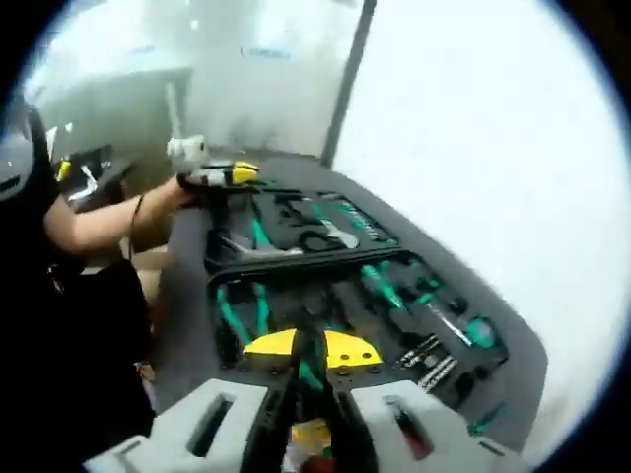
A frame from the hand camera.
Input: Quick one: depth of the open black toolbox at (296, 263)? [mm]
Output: 278
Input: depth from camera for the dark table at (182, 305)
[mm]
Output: 190
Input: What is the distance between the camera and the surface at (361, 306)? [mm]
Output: 244
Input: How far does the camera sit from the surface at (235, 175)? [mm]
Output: 379
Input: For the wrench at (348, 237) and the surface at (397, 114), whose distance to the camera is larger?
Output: surface at (397, 114)
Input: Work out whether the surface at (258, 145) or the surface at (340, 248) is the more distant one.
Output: surface at (258, 145)
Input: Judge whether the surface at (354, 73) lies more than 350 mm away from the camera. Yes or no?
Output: Yes
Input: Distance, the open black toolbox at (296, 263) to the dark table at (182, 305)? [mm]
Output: 156
